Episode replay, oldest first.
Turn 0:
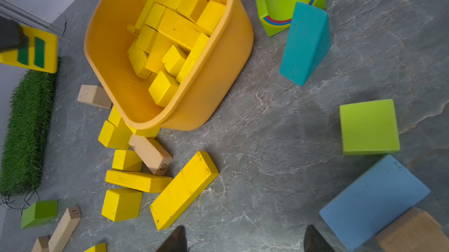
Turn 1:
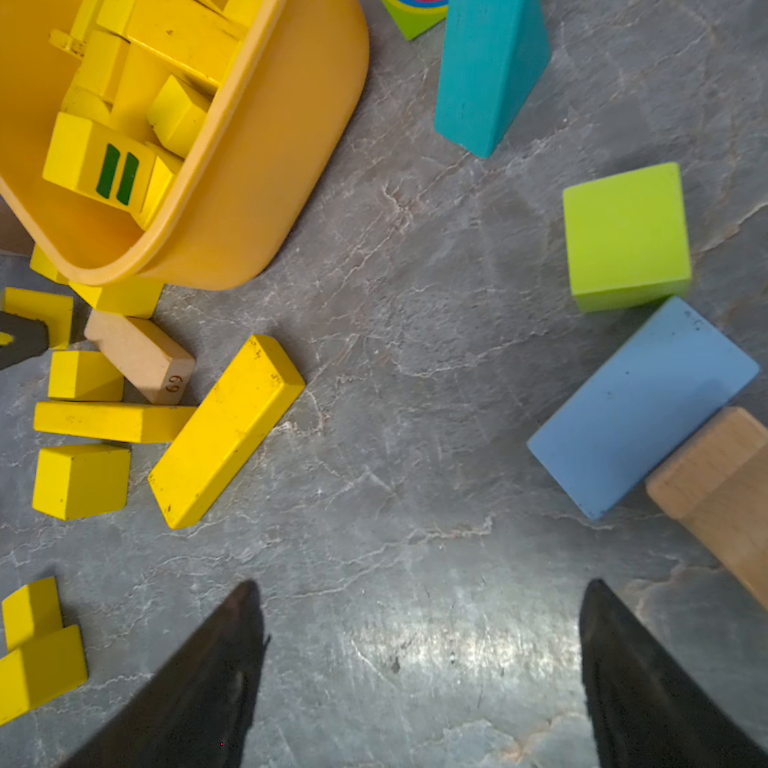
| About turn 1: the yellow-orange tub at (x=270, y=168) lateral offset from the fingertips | left 5.7 cm |
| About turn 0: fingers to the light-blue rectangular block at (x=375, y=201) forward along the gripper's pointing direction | 2.7 cm |
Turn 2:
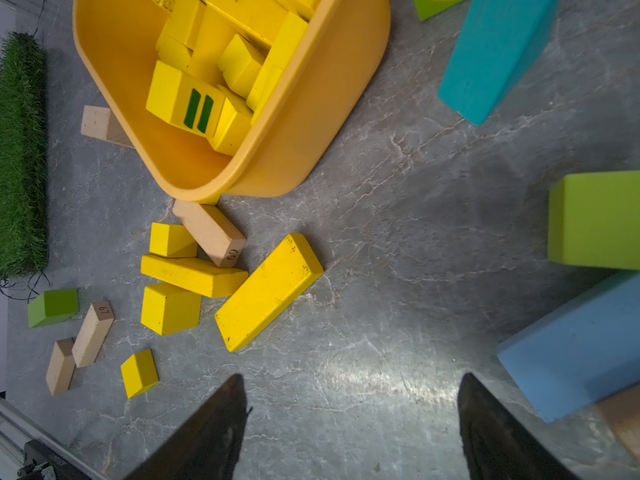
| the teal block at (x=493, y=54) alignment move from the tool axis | right 6.1 cm, up 10.1 cm |
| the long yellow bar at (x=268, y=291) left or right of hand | left |
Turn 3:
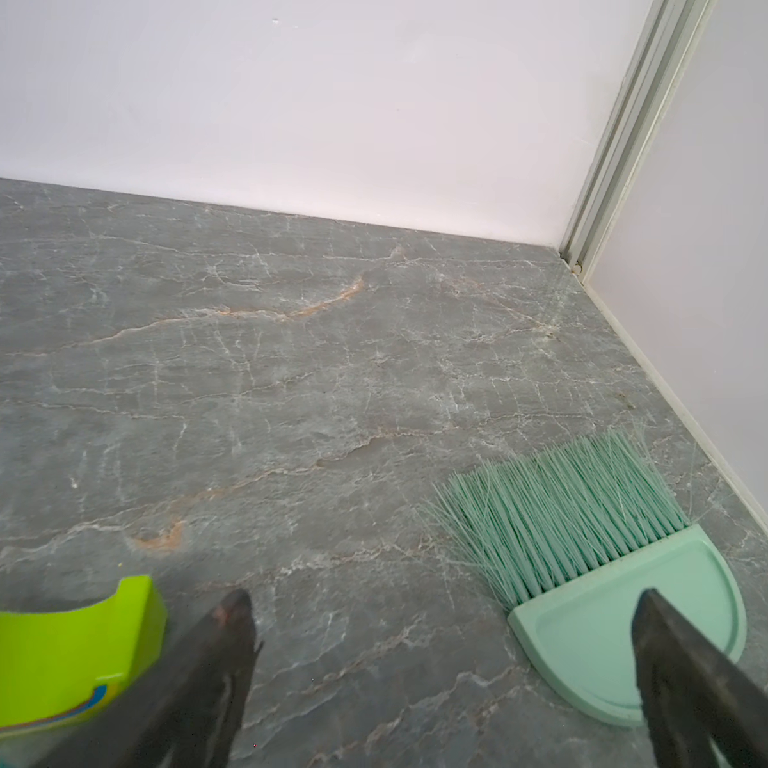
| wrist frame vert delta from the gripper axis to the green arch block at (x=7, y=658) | down 3.9 cm |
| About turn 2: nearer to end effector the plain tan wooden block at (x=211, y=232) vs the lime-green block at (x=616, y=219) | the lime-green block |
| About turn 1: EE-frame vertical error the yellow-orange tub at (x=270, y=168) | up 6.8 cm |
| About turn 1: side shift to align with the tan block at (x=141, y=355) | left 14.2 cm |
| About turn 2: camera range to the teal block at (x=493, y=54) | 11.7 cm |
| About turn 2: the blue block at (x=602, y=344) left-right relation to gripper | right |
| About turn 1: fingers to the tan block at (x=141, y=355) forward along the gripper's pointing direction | 14.3 cm |
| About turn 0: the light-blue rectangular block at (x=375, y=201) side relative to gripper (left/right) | right |
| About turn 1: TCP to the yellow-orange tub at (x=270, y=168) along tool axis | 12.3 cm |
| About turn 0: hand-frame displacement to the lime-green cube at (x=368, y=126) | right 7.8 cm, up 3.8 cm, forward 4.5 cm |
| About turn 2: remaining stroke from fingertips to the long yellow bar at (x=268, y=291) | 8.1 cm |
